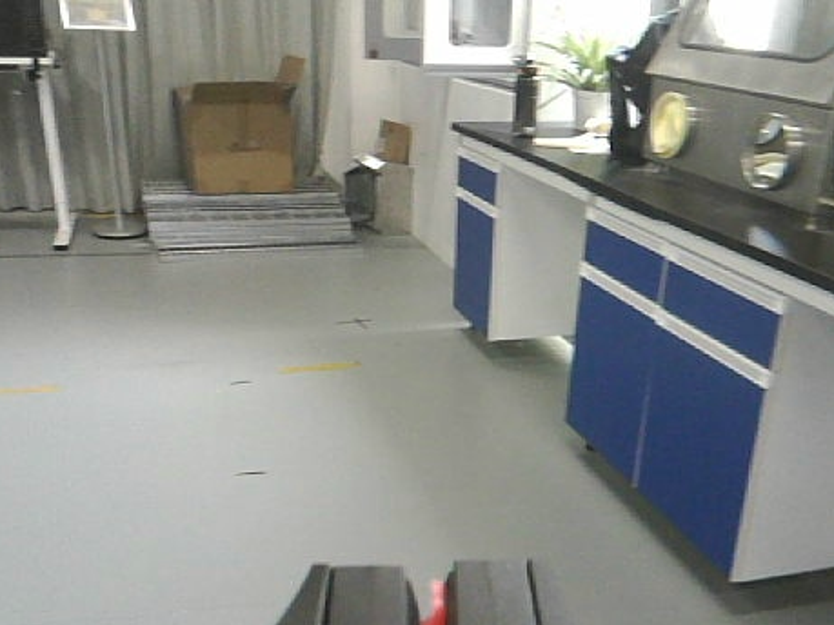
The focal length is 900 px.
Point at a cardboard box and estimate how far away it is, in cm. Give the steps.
Pixel: (244, 162)
Edge pixels: (239, 82), (243, 191)
Apparent span = √((243 - 239)² + (191 - 82)²) = 109 px
Physical span ≈ 51.6 cm
Distance = focal length × physical span / apparent span = 900 × 51.6 / 109 = 426.1 cm
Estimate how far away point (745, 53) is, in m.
1.846
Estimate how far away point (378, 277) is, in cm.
393.9
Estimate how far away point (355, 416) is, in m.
2.586
